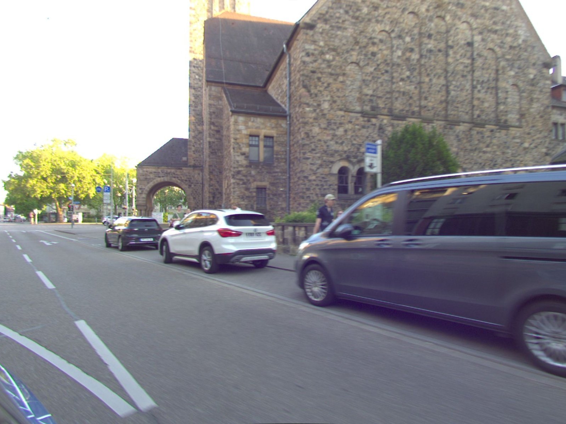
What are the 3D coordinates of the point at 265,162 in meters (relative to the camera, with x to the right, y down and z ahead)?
(-0.96, -2.67, 19.60)

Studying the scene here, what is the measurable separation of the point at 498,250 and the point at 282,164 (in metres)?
16.6

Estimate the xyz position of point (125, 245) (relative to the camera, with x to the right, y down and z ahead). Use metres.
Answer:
(-6.47, 1.33, 14.69)

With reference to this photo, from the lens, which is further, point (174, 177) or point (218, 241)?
point (174, 177)

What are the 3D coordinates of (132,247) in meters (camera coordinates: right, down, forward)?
(-6.36, 1.47, 15.17)

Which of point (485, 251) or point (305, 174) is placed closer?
point (485, 251)

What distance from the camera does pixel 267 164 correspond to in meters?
19.4

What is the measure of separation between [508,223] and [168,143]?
43059mm

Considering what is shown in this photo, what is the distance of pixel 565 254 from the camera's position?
305 centimetres

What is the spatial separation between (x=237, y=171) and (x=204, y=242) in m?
10.4

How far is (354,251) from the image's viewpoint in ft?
16.3

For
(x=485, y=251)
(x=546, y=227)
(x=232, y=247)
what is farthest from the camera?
(x=232, y=247)

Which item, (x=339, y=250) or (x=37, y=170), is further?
(x=37, y=170)

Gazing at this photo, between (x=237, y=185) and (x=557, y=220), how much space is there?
16663mm

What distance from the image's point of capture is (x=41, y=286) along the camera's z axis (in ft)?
25.0

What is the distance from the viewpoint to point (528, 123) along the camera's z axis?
68.5 feet

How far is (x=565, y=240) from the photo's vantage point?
3025 mm

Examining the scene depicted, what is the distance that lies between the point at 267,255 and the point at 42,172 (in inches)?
3492

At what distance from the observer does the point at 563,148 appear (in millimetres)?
24597

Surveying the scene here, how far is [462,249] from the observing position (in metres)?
3.72

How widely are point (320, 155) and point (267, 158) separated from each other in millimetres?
3377

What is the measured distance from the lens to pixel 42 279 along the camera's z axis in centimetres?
842

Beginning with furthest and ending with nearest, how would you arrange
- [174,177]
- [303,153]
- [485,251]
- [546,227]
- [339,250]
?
[174,177], [303,153], [339,250], [485,251], [546,227]
